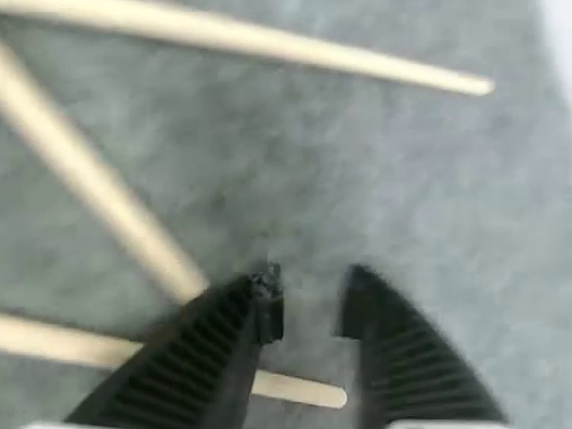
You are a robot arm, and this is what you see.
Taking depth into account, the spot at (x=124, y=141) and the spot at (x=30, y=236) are 0.03 m apart.
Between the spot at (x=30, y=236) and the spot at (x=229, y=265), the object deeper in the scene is the spot at (x=229, y=265).
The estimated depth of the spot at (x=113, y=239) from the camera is 0.11 m.
